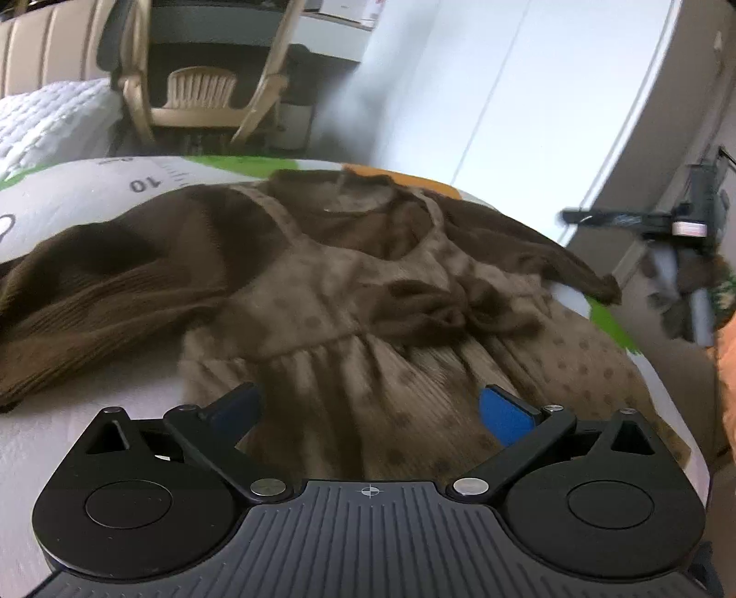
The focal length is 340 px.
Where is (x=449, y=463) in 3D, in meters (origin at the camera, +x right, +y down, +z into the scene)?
(0.037, 0.071, 0.141)

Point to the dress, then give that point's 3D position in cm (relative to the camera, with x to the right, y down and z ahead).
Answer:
[350, 299], at (-1.1, -0.3, 21.1)

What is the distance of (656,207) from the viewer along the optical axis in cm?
75.9

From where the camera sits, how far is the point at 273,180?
0.903ft

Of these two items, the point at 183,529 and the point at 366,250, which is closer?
the point at 183,529

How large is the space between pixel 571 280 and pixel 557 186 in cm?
44.0

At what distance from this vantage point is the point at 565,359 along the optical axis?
23.4 centimetres

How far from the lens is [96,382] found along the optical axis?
5.39 inches

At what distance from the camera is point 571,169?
0.617 meters

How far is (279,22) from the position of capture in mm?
660

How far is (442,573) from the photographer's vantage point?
0.130 feet

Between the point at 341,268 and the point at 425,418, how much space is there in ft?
0.359

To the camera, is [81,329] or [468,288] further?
[468,288]

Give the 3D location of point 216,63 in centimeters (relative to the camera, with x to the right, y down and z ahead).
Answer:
(-41.4, -66.0, 70.3)

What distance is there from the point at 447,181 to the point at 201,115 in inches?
28.90

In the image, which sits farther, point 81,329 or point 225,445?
point 81,329

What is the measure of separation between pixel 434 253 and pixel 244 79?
2.885ft

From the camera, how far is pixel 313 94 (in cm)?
166.1
